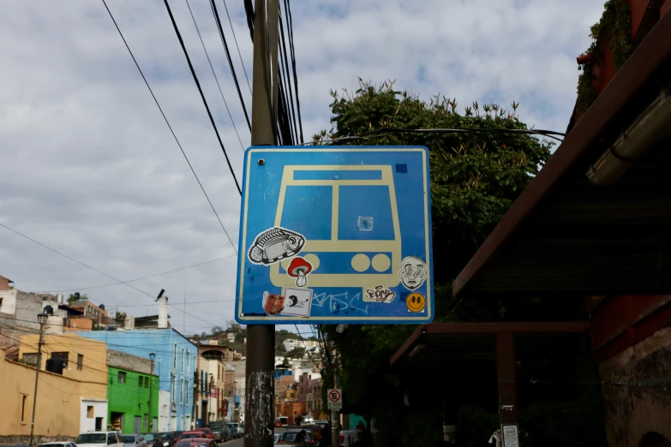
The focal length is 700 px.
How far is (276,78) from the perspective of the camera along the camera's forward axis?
5703mm

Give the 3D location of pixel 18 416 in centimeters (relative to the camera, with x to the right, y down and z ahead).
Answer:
(-1567, 955, 3444)

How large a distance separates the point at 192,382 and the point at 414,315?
69.8 meters

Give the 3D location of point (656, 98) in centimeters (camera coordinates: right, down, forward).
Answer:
(144, -56, 313)

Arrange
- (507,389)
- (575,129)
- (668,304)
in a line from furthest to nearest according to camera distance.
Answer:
(507,389), (668,304), (575,129)

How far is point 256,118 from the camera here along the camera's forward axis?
527 cm

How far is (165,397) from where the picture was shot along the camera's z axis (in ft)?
200

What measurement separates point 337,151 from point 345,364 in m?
16.5

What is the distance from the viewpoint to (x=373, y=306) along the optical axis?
4.39m

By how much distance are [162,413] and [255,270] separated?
195 feet

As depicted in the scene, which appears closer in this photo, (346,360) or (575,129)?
(575,129)

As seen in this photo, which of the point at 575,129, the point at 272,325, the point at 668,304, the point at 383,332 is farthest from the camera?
the point at 383,332

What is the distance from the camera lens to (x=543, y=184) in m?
4.22

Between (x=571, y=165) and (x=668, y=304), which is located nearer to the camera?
(x=571, y=165)

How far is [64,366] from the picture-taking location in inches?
1697

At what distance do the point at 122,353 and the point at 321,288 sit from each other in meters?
50.2

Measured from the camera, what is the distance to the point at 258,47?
18.2ft

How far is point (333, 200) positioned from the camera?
4.66 m

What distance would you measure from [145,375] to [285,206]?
5476 cm

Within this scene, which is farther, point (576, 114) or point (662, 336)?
point (576, 114)

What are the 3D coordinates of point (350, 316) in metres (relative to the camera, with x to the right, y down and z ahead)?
(0.10, 0.58, 4.37)

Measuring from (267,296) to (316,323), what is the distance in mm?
363

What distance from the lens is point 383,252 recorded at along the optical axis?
4.50 metres
